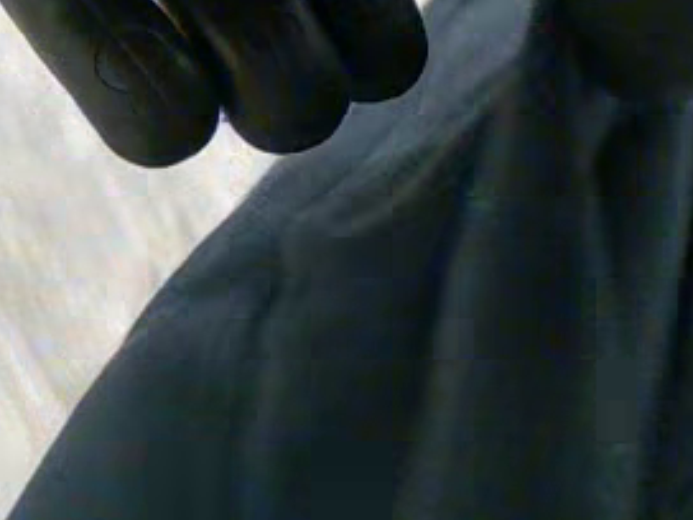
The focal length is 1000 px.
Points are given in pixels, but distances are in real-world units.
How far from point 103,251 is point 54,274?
0.033 meters

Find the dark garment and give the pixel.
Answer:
(648, 411)

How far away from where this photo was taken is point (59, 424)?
0.641m

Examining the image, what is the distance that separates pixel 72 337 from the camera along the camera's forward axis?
644 millimetres

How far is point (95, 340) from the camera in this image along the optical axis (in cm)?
65.1

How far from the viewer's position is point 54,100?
0.633m

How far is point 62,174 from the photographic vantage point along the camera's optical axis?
0.638 metres

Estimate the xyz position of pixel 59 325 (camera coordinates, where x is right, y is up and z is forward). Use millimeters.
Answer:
(-178, -39, 640)

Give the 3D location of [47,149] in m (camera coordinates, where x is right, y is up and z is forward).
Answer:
(-0.187, 0.070, 0.632)

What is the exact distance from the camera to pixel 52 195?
0.635m

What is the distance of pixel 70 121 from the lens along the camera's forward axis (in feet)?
2.094

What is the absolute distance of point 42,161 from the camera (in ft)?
2.071
